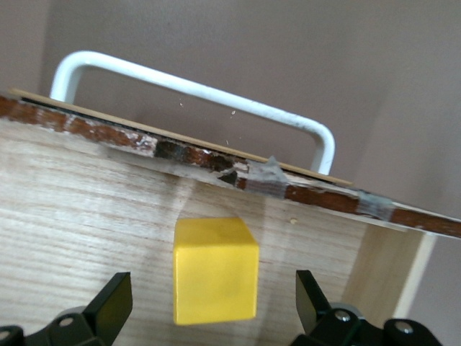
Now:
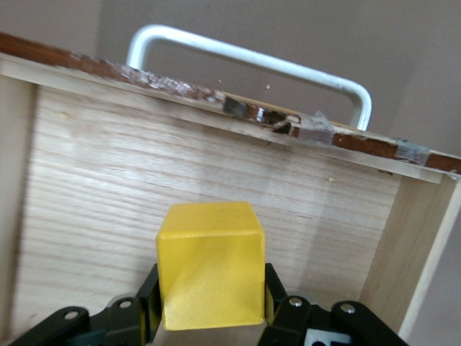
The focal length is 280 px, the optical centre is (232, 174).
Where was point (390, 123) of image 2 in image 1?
[360, 153]
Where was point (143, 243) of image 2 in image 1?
[78, 293]
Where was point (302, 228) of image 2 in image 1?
[261, 274]
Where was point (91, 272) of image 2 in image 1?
hidden
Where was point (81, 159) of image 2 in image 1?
[2, 198]
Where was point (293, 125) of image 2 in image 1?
[239, 176]
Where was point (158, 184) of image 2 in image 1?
[96, 226]
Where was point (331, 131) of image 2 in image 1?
[284, 183]
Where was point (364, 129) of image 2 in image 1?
[325, 173]
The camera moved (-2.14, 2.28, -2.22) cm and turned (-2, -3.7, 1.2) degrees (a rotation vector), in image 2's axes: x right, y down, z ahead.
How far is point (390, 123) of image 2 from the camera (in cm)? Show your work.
Same point in image 1: (360, 153)
Lens distortion: small
Without the rotation = (360, 153) rotated by (2, 3.7, -1.2) degrees = (382, 139)
Parallax in y = 139 - 123 = 16 px
Pixels from centre = 139 - 174 = -35 px
Depth = (focal length * move down - pixels from centre * move ahead) / parallax = (280 * 2.28 - (-35) * (-2.22)) / 16 = (638.4 - 77.7) / 16 = 560.7 / 16 = 35.0 cm
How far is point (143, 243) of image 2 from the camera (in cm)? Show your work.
Same point in image 1: (78, 293)
Lens distortion: small
Without the rotation = (78, 293) rotated by (2, 3.7, -1.2) degrees = (105, 281)
Parallax in x = 105 - 143 = -38 px
Pixels from centre = 105 - 232 = -127 px
Depth = (focal length * move right - pixels from centre * move ahead) / parallax = (280 * (-2.14) - (-127) * (-2.22)) / (-38) = (-599.2 - 281.94) / (-38) = -881.14 / (-38) = 23.2 cm
